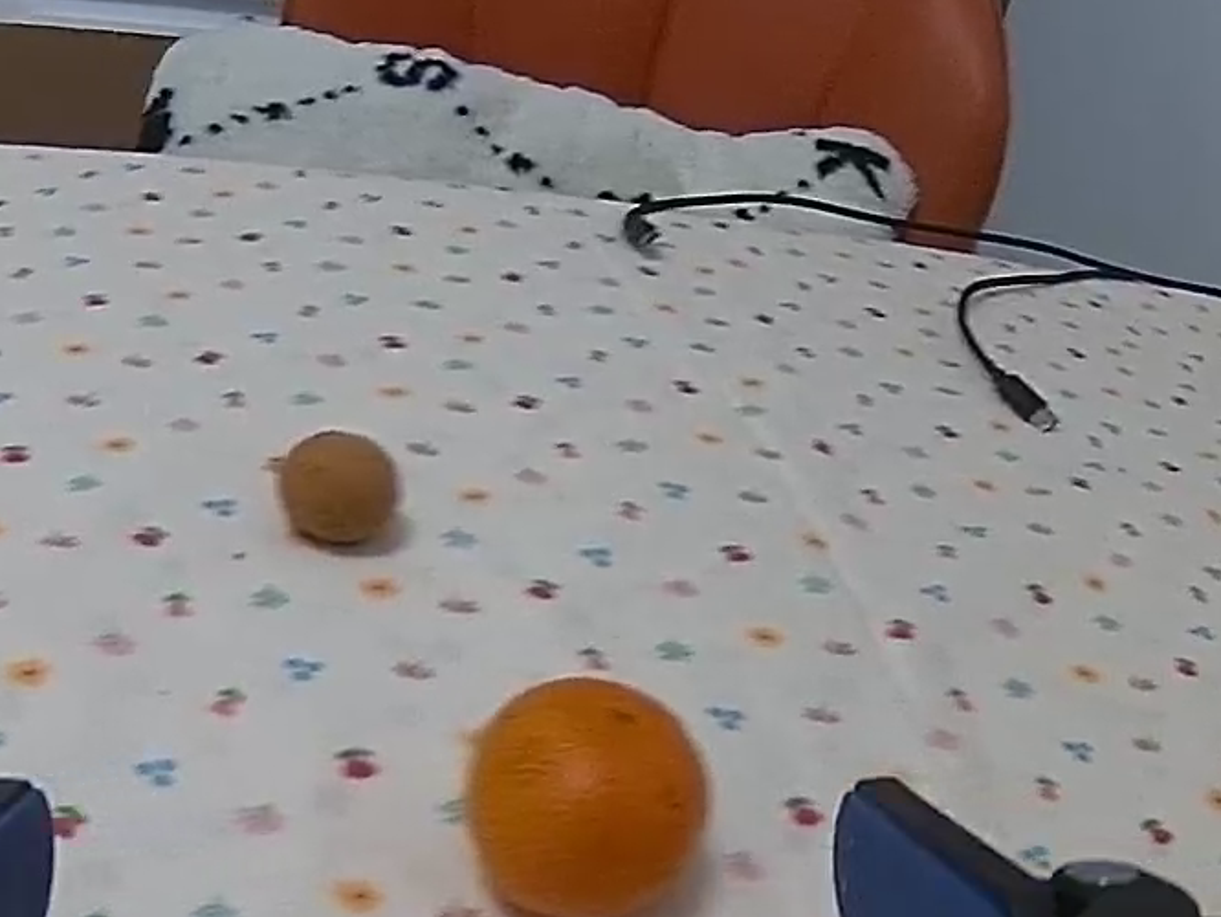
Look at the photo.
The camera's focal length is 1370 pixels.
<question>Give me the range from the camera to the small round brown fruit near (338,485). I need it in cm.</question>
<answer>30.3 centimetres</answer>
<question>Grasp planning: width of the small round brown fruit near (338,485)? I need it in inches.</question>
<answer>1.1 inches</answer>
